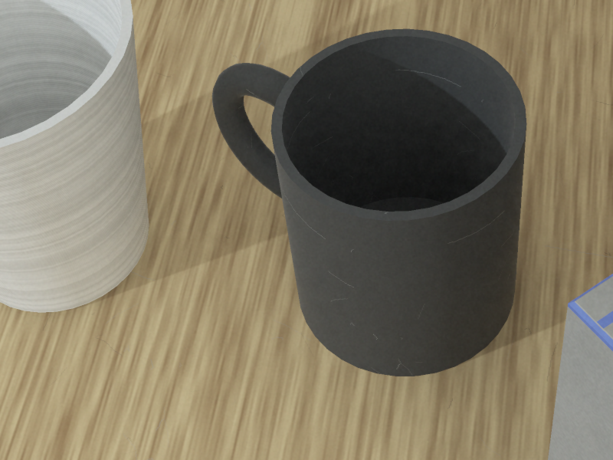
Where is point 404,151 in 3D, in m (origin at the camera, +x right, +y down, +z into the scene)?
(0.032, -0.025, 0.417)

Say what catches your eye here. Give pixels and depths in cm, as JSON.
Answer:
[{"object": "mug", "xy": [391, 156], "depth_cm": 42.0}]

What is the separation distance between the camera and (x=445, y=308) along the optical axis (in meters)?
0.373

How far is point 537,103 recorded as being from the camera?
462 millimetres

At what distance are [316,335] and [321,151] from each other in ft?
0.190

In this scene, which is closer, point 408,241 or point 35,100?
point 408,241

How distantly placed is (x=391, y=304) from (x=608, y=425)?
6.14 inches

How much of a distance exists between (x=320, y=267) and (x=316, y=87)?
0.174 feet

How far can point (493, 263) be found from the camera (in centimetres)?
37.0

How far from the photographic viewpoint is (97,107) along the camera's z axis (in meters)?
0.354

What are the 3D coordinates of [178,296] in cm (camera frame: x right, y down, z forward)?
(-4.2, 2.2, 42.5)

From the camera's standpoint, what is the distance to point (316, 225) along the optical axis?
1.159 feet

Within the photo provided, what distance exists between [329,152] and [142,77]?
0.366 feet

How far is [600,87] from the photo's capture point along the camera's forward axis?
0.464 metres

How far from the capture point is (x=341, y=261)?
1.179 ft

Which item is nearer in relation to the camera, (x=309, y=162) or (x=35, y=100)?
(x=309, y=162)

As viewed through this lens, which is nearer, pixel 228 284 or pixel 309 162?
pixel 309 162

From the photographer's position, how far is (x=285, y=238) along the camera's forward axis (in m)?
0.436
